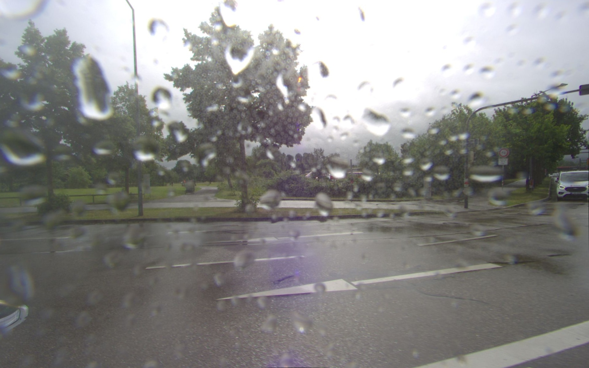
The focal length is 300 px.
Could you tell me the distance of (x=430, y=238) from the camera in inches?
327

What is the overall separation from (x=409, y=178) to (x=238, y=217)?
18.1m

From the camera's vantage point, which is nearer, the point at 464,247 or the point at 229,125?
the point at 464,247

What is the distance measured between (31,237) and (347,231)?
974 cm

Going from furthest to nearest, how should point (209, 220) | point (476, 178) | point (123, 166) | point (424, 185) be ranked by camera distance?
point (476, 178), point (424, 185), point (123, 166), point (209, 220)

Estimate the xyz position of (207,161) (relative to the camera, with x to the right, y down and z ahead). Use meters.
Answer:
(-12.71, -3.99, 43.75)

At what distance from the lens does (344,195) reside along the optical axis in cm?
2592

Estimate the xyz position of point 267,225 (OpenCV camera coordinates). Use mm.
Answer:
(-1013, 1293, 11341)

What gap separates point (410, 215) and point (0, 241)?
1514 centimetres

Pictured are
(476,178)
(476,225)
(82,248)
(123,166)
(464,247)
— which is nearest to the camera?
(464,247)

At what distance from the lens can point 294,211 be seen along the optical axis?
15.7 m

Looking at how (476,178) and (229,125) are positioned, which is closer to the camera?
(229,125)

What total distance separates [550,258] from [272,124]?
11522 millimetres

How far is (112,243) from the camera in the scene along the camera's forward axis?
8074 millimetres

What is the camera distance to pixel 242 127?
1571 cm

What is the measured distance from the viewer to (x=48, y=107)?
1468 centimetres

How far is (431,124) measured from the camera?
1295 inches

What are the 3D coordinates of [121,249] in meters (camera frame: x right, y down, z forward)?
(-4.18, 1.38, 7.25)

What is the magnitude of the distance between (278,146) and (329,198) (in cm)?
1065

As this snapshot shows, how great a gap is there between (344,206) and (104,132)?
13.7 m

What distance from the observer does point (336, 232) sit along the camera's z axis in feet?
31.7

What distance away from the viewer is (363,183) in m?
25.1

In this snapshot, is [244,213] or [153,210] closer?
[244,213]
